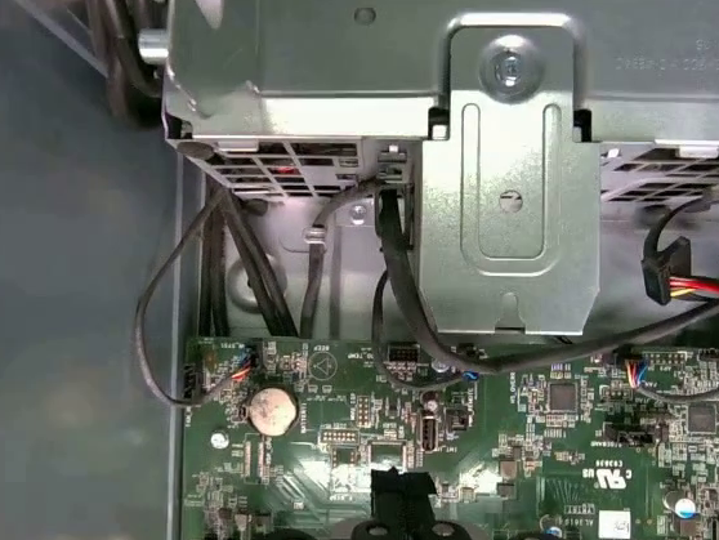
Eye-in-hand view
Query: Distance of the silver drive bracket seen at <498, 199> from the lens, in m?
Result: About 0.138 m
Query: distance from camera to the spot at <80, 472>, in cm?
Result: About 14.6 cm
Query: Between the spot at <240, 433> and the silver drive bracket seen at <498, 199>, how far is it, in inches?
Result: About 5.9 in
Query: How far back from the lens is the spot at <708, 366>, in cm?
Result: About 21.3 cm
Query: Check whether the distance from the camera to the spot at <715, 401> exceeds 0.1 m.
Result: Yes
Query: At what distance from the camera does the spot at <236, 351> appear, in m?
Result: About 0.220 m
